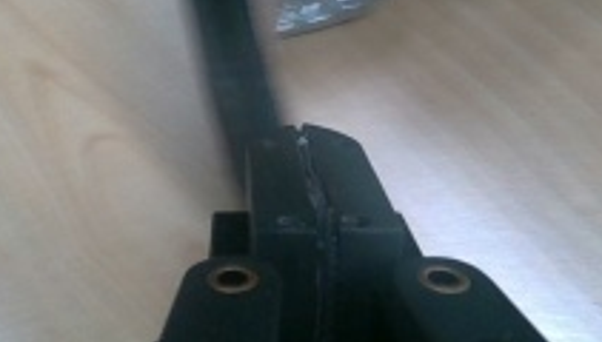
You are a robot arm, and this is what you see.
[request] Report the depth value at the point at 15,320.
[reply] 16.0 centimeters
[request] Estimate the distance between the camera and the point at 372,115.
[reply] 17.9 centimeters
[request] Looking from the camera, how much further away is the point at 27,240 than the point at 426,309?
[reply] 9.6 centimeters
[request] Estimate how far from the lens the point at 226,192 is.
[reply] 17.0 centimeters
